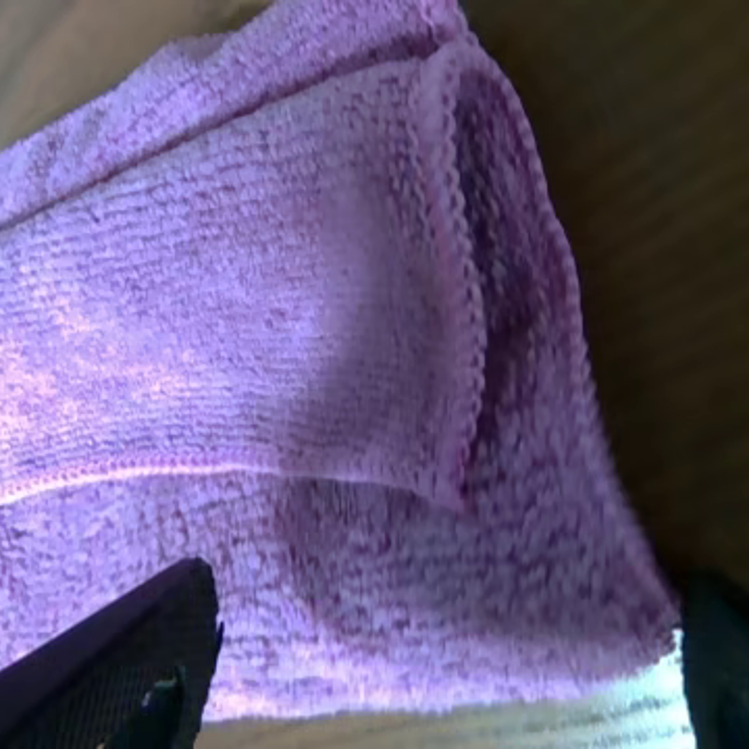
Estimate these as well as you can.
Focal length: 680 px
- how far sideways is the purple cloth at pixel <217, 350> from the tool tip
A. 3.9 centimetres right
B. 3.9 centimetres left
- B
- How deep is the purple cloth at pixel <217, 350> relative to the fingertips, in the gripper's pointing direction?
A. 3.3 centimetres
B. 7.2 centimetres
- A
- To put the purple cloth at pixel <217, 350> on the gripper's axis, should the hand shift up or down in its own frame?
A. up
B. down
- A
